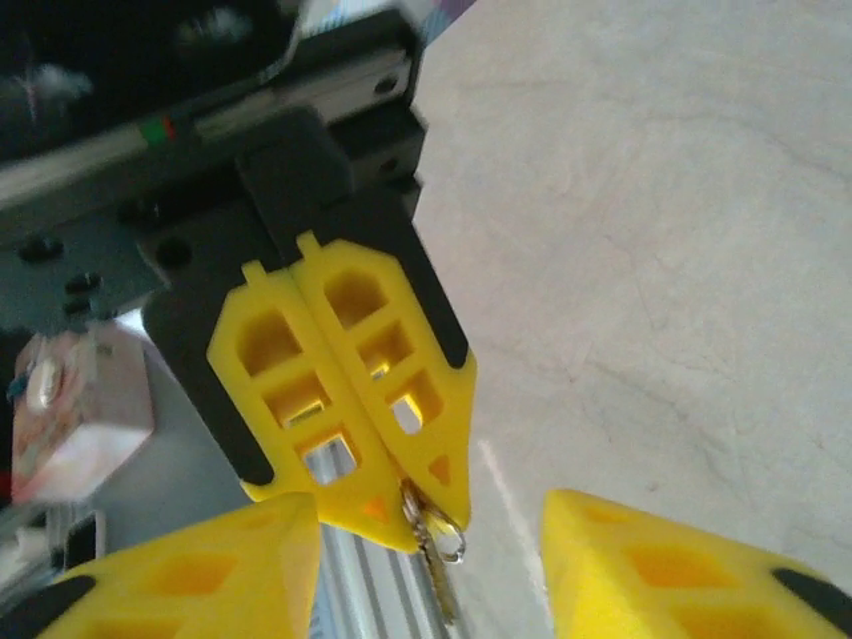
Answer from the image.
**Question:** depth from camera for the thin greyish metal key at (416,506)
Write numbers in words.
**Answer:** one hundred two millimetres

**Question:** What's the horizontal offset of the thin greyish metal key at (416,506) from the tool tip in this view? Write numbers in words.
**Answer:** left two millimetres

